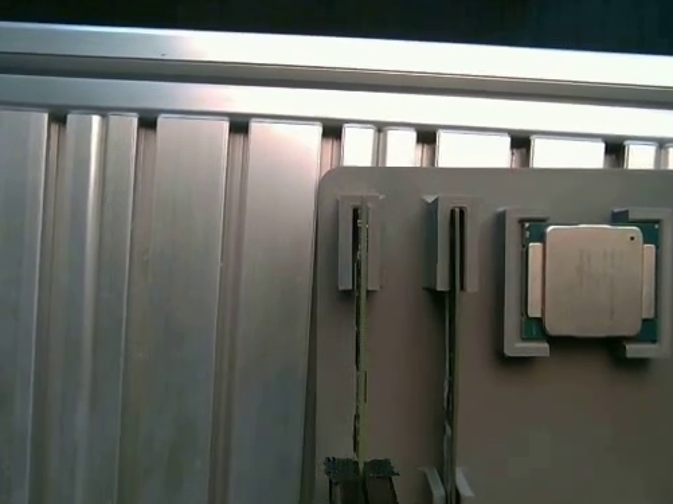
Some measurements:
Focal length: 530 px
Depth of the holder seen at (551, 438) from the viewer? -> About 8 inches
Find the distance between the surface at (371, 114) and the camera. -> About 9 inches
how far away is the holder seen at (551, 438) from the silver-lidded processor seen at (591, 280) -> About 3 inches
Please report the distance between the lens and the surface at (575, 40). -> About 43 inches
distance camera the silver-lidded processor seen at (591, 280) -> About 8 inches
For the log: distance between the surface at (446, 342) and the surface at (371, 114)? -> About 4 inches
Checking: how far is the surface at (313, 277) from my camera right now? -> About 9 inches
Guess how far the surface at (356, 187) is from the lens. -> About 9 inches
